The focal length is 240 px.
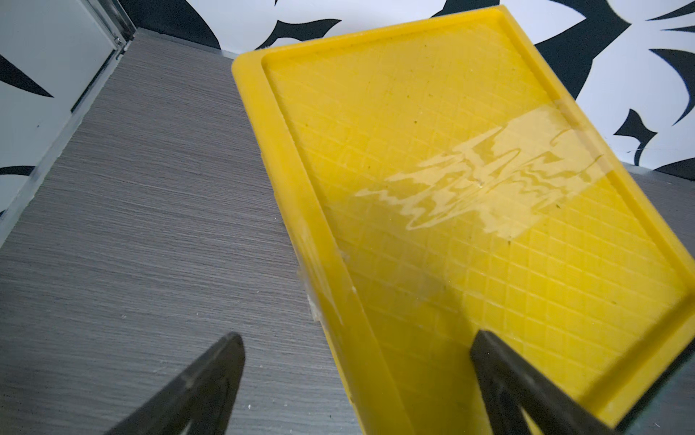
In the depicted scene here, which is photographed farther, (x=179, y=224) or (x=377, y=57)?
(x=179, y=224)

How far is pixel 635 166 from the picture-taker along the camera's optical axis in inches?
20.05

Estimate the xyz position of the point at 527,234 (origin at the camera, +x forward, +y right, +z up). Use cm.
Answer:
(11.3, 8.0, -1.1)

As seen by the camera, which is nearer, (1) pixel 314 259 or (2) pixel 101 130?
(1) pixel 314 259

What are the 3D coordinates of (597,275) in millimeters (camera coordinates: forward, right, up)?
(113, 113, -29)

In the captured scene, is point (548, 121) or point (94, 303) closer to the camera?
point (548, 121)

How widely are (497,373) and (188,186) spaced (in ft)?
1.180

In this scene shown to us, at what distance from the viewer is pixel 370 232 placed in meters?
0.099

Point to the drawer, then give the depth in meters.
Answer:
(488, 181), 0.118 meters

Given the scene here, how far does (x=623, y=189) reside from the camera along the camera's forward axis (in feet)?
0.433

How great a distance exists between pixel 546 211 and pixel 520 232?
2.1 cm

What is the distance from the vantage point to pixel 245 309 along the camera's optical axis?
280 mm

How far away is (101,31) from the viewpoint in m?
0.380

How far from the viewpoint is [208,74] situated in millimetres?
376

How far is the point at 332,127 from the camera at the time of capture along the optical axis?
0.113 metres

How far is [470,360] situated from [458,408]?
0.050ft

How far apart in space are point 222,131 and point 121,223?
6.35 inches

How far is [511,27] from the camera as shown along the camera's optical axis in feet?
0.507
